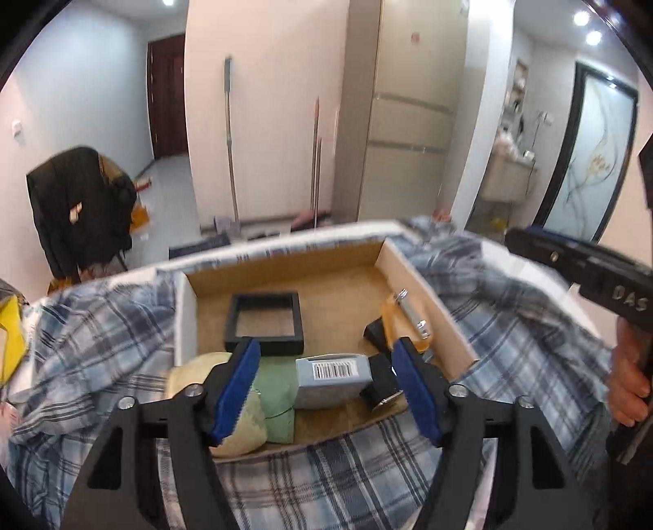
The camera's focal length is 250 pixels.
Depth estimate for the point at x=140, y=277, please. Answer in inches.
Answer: 10.9 inches
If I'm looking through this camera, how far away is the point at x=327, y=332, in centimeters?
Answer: 24.6 centimeters
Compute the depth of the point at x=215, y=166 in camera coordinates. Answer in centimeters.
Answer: 134.1 centimeters
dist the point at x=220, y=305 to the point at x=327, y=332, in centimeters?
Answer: 11.9 centimeters
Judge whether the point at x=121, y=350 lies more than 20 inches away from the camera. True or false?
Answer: False
